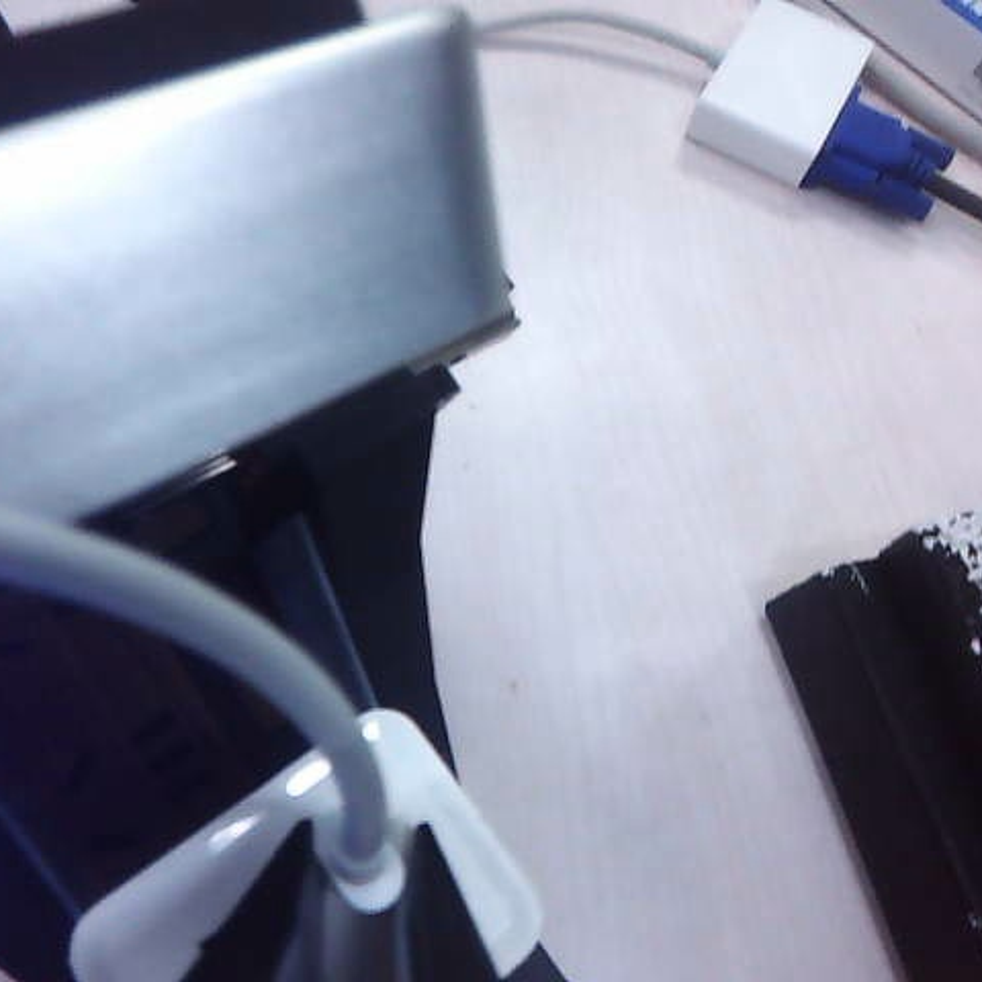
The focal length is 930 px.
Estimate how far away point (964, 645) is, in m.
0.176
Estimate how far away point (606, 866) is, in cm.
19.3
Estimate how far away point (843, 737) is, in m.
0.196
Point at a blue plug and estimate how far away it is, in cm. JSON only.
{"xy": [868, 158], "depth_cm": 25.4}
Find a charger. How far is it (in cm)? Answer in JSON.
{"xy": [189, 899], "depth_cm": 9.5}
